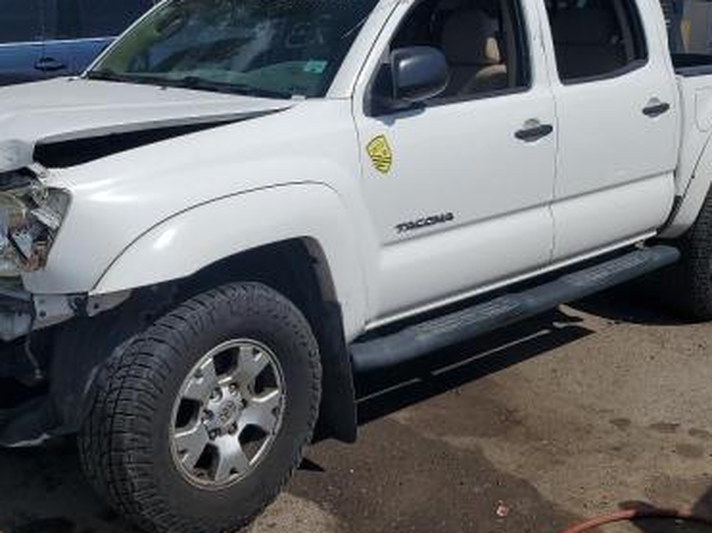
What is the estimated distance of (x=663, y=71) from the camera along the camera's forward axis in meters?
5.18

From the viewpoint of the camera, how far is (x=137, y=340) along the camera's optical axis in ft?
9.86

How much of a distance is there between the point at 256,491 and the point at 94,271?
3.37 feet

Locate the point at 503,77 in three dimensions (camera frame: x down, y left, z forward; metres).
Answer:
(-0.83, -0.64, 4.43)

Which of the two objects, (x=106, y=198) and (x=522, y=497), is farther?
(x=522, y=497)

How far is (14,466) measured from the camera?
152 inches

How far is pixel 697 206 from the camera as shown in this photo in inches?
217

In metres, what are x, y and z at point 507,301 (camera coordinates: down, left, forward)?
(0.15, -0.65, 4.38)

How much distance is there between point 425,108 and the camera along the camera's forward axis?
389 centimetres

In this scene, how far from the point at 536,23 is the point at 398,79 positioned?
1103mm

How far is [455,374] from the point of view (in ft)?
16.5

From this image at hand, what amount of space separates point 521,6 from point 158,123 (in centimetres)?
195

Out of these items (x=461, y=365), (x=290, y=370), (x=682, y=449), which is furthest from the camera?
(x=461, y=365)

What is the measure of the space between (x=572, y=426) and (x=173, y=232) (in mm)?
2279

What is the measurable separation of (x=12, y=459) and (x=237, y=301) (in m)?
1.39

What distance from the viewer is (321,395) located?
12.0ft

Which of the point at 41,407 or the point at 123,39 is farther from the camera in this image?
the point at 123,39

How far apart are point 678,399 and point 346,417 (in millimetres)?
1938

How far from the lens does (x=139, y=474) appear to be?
301cm

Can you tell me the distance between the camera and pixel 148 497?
3.07m

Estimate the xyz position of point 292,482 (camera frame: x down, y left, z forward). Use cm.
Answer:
(82, 24, 386)

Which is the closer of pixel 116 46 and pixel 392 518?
pixel 392 518

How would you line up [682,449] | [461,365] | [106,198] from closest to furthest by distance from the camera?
[106,198] → [682,449] → [461,365]
